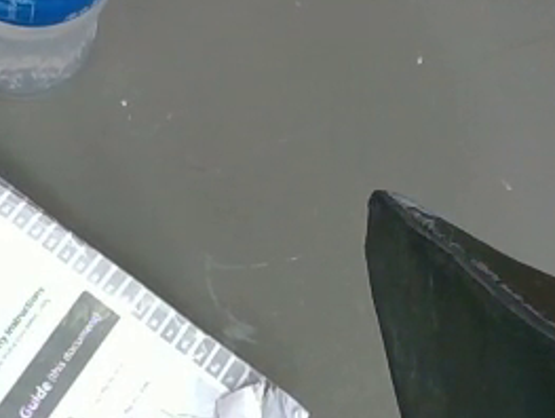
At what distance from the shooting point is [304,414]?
355mm

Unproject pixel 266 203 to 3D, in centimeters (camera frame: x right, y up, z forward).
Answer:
(-0.6, 0.3, 38.0)

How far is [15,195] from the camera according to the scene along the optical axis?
325 mm

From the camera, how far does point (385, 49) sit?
0.409 meters

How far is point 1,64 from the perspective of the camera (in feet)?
1.004

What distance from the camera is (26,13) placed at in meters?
0.252

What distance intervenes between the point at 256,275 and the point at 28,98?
0.128 m

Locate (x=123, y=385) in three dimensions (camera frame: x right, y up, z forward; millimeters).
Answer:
(-62, -70, 335)

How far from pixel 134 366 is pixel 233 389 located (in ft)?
0.135

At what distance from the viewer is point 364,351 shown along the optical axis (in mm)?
384

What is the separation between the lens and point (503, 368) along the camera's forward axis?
9.8 centimetres

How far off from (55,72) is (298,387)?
170 mm

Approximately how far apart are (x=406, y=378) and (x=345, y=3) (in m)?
0.301

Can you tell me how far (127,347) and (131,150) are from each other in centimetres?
8.5

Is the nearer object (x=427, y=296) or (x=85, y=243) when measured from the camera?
(x=427, y=296)

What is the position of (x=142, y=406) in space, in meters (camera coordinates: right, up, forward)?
(-0.055, -0.079, 0.337)

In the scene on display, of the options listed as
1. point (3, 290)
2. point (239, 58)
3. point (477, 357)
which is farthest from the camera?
point (239, 58)

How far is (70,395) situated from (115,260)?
59 mm

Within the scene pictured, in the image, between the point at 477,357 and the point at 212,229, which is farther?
the point at 212,229

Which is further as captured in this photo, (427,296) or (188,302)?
(188,302)

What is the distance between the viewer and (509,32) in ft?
1.418

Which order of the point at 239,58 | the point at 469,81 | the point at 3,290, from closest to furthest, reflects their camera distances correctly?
the point at 3,290 < the point at 239,58 < the point at 469,81

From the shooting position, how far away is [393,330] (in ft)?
0.456
